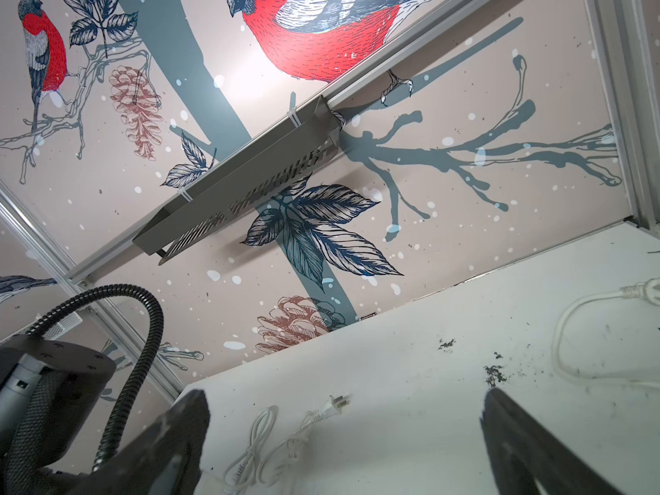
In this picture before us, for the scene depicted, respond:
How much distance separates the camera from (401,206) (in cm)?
55.8

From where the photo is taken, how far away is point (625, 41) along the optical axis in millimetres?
356

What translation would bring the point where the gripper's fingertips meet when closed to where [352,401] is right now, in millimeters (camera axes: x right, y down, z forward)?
(33, 188, 366)

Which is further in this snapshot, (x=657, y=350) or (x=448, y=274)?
(x=448, y=274)

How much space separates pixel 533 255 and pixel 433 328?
0.831 feet

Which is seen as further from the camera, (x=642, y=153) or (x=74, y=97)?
(x=74, y=97)

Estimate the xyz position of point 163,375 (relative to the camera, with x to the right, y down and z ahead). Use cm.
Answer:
(-49.7, 36.0, 87.0)

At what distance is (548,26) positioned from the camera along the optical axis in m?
0.395

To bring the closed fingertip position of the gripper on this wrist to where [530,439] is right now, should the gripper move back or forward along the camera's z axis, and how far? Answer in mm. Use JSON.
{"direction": "back", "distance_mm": 27}

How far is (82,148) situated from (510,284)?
0.936 meters

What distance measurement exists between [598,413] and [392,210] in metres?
0.402

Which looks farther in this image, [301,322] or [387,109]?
[301,322]

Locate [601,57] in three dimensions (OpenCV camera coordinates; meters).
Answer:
(0.408, -0.267, 0.387)

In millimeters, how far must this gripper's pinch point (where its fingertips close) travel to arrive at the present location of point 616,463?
314

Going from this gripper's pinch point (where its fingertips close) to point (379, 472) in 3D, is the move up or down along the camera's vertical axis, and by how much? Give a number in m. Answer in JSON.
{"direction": "down", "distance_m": 0.212}

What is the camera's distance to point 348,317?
2.240 ft

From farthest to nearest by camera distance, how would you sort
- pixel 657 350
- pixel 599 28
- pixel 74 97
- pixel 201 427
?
pixel 74 97
pixel 599 28
pixel 657 350
pixel 201 427

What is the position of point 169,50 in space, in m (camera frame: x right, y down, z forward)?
(-0.305, -0.353, 0.542)

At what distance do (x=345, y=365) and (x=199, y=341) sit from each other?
486 mm

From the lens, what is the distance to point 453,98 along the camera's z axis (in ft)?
1.521

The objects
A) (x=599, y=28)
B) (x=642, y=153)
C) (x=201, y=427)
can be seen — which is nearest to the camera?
(x=201, y=427)

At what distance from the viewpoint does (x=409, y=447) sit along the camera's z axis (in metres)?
0.347

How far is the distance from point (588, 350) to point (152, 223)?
2.341 ft

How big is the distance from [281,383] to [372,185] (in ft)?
1.440

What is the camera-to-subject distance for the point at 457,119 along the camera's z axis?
1.558ft

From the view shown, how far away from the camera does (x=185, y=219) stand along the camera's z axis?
47.1cm

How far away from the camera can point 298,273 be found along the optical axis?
0.671m
